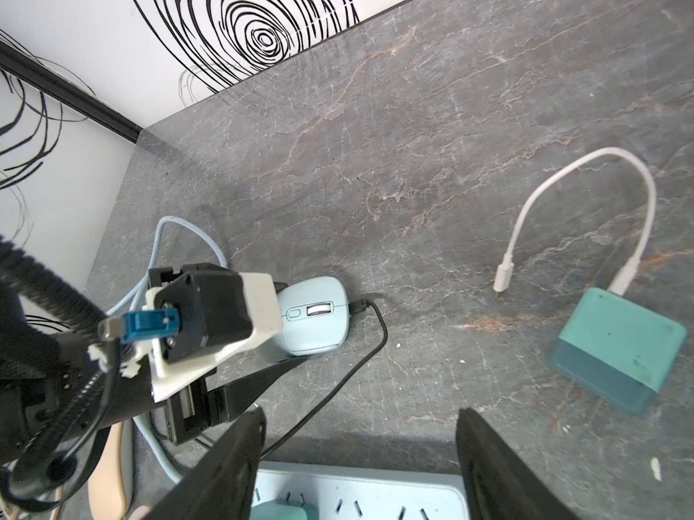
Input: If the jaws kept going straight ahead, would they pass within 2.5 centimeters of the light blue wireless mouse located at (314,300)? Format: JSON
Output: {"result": false}
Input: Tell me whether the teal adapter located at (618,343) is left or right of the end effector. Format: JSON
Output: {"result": "right"}
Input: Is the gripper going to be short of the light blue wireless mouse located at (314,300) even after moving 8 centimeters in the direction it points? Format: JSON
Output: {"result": true}
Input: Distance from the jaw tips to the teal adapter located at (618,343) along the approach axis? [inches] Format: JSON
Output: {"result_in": 1.9}
